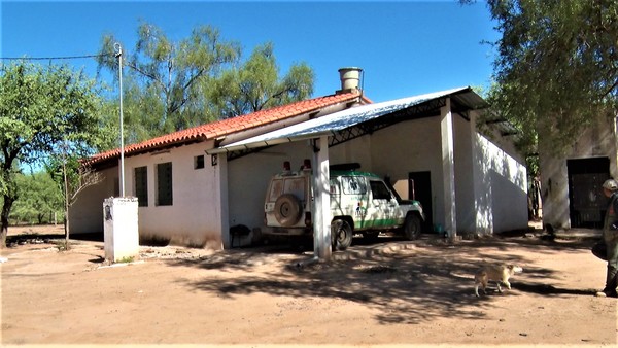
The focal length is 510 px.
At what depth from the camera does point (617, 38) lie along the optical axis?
9859 millimetres

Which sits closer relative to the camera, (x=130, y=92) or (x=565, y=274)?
(x=565, y=274)

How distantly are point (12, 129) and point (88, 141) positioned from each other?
2.64 metres

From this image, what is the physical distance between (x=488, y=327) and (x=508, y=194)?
43.4 ft

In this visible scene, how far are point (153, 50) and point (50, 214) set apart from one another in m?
18.4

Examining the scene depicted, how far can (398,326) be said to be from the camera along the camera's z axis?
6.14 m

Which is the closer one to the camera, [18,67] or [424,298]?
[424,298]

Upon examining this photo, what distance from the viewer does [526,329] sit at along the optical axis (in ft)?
18.9

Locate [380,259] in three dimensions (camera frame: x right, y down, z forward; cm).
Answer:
(164, 197, 1173)

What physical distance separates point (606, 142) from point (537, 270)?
24.5 ft

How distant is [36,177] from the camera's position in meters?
36.2

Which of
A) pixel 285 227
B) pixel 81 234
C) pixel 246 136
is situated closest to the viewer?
pixel 285 227

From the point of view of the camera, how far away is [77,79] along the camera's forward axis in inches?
684

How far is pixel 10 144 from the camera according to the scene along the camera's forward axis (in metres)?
16.7

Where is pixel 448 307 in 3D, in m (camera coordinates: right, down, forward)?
(1.91, 1.83, 7.01)

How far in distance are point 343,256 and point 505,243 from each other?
214 inches

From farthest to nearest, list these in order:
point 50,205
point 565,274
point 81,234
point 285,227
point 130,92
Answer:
1. point 50,205
2. point 130,92
3. point 81,234
4. point 285,227
5. point 565,274

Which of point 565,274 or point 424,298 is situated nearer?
point 424,298

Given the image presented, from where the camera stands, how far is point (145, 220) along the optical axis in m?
17.1

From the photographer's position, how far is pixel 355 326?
6.19m

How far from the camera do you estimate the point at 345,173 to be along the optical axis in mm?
12953

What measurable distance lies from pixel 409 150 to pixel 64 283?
39.5ft

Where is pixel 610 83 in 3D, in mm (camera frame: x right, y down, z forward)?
(6760, -2022, 11469)
